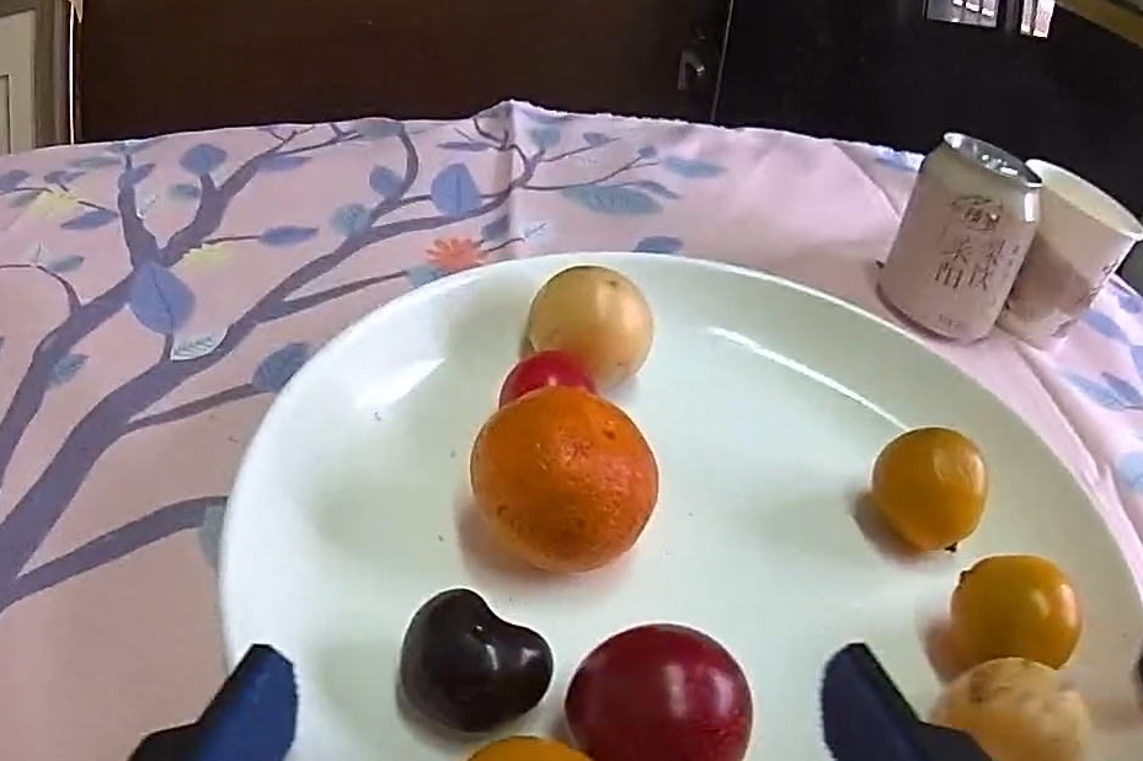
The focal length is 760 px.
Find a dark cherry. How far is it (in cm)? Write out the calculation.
Pixel: (471, 660)
Edges: (406, 631), (529, 711)
Apparent span = √((529 − 406)² + (711 − 631)²) = 147 px
Actual span ≈ 3.0 cm
Distance from the camera = focal length × actual span ÷ apparent span = 760 × 3.0 ÷ 147 = 15.5 cm
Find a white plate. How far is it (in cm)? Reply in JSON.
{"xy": [764, 411], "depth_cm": 25.8}
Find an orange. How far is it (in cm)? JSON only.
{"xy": [561, 477], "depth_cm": 17.3}
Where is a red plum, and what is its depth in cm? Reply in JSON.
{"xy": [658, 714], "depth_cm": 13.6}
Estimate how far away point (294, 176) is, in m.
0.350
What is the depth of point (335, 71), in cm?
86.9
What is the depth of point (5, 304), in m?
0.255
